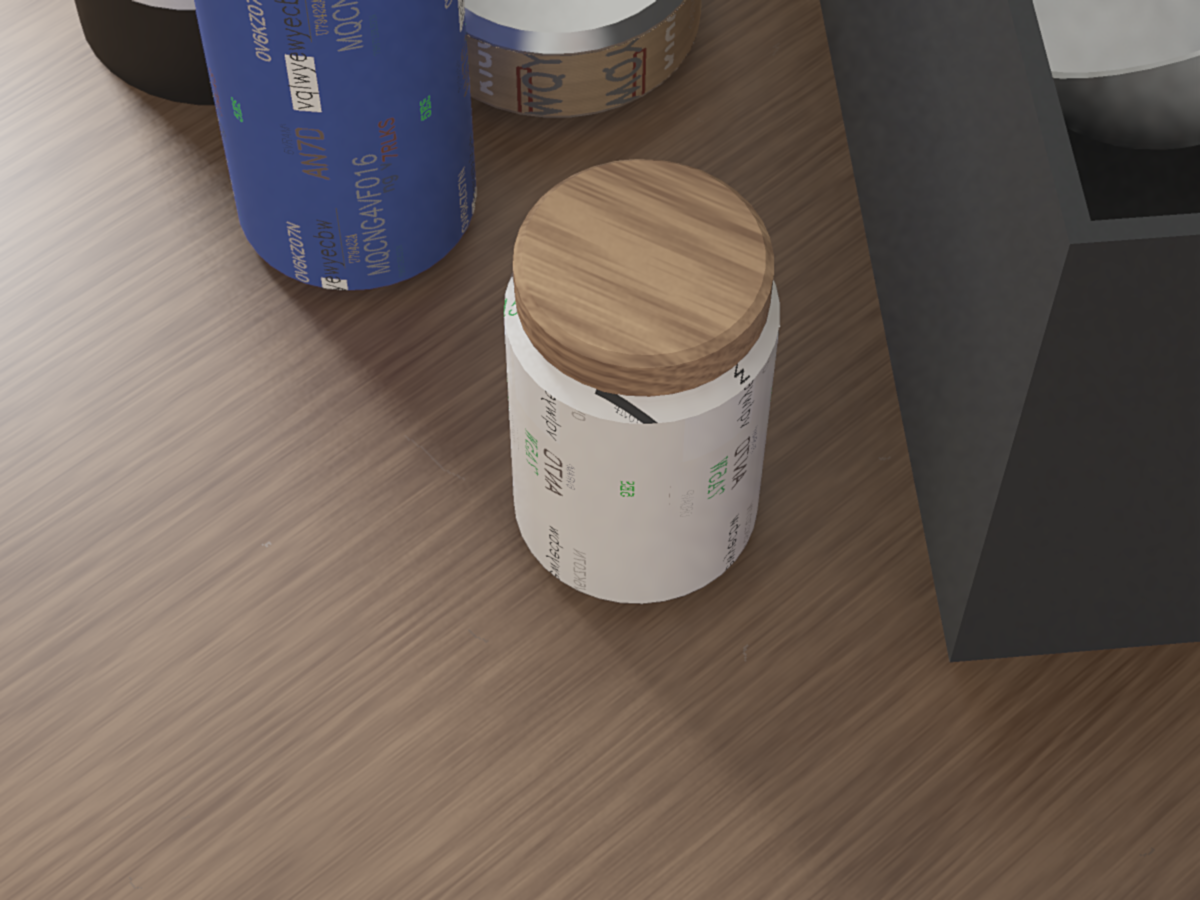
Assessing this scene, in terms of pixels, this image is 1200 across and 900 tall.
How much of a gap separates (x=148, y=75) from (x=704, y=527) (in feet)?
0.751

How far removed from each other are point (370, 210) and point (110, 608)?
0.399ft

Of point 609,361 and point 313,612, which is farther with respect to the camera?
point 313,612

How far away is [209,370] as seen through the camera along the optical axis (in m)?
0.620

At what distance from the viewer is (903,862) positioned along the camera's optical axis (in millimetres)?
545

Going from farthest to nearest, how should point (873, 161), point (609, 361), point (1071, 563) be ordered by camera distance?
point (873, 161)
point (1071, 563)
point (609, 361)

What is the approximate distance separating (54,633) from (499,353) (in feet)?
0.455

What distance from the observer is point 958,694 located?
569 mm

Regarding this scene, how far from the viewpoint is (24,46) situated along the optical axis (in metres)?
0.682

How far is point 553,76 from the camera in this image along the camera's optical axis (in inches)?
25.51

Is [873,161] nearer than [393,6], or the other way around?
[393,6]

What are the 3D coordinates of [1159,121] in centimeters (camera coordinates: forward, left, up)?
(57.2, -13.9, 8.1)

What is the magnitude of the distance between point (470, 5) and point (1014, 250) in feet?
0.738

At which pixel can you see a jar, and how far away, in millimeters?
(639, 377), 496 millimeters

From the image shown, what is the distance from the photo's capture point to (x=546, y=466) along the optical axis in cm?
53.8

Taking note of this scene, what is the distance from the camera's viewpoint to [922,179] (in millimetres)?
561

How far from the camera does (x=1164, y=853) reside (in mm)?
547

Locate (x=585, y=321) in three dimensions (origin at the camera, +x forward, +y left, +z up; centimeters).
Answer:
(49.7, 0.3, 2.8)
